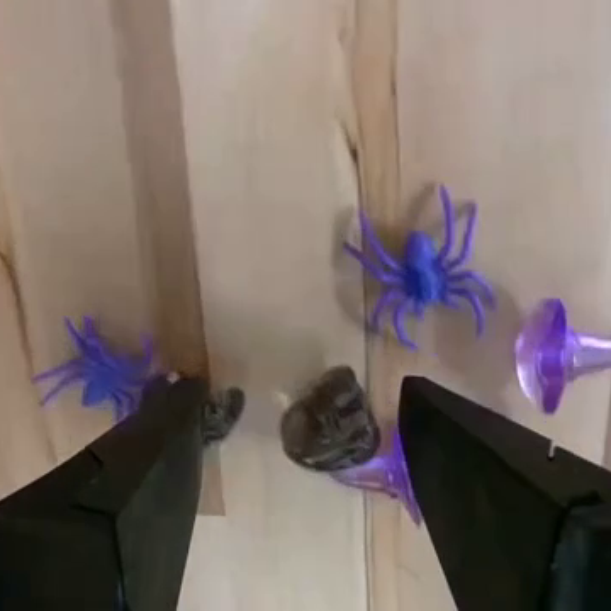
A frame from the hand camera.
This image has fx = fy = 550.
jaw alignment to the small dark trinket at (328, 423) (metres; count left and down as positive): [-0.005, +0.013]
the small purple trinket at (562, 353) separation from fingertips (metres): 0.052
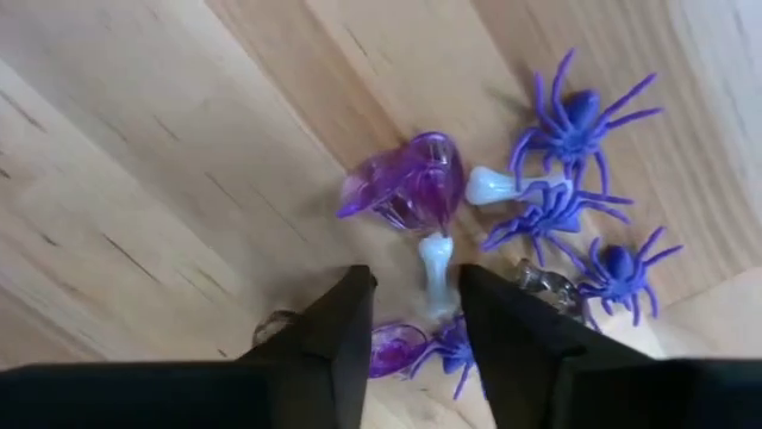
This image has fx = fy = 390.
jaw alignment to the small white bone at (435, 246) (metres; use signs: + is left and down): [-0.002, -0.013]
